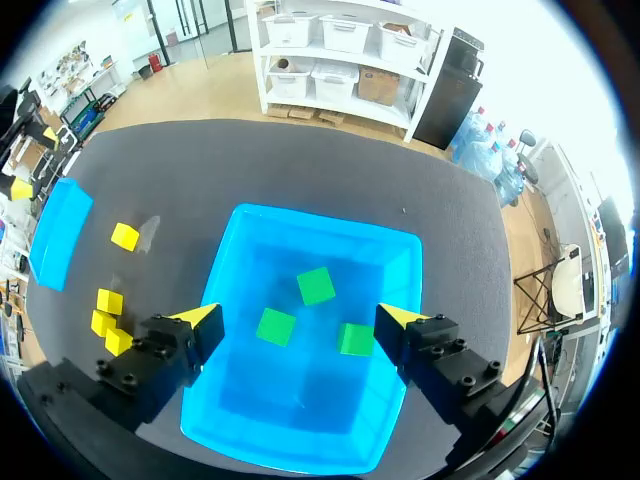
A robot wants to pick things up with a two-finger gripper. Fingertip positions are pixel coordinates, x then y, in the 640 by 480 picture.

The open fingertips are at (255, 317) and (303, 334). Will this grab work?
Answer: Yes

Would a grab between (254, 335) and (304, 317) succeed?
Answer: Yes

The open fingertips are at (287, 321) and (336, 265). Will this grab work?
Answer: No

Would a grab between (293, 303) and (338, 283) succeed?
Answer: Yes

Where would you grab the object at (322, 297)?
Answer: [[290, 296], [338, 281]]

